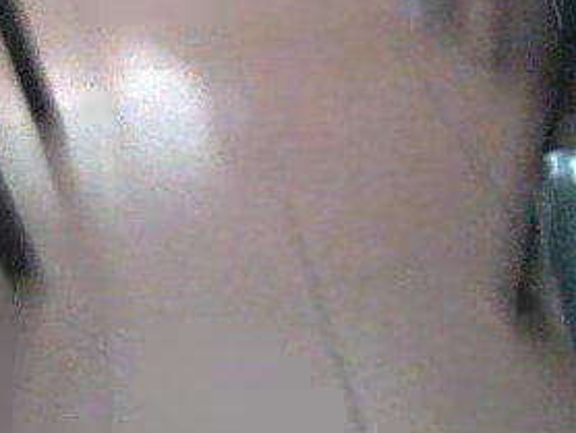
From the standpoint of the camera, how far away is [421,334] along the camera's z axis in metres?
0.978

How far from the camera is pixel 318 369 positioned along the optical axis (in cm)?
95.9

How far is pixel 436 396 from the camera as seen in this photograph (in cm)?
92.6

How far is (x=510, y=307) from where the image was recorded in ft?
3.241

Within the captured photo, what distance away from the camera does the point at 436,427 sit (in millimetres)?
904

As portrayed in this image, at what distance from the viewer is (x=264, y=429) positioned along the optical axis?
916mm
